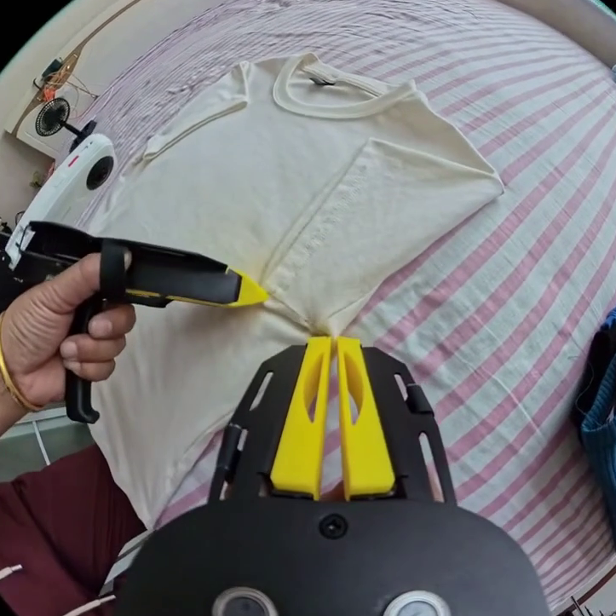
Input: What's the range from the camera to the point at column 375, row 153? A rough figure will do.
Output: 0.25 m
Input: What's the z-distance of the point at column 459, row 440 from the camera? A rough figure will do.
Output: 0.17 m
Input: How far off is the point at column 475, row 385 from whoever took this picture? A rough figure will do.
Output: 0.18 m
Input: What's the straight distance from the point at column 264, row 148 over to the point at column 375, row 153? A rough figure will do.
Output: 0.15 m
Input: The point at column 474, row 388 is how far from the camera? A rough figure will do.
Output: 0.18 m
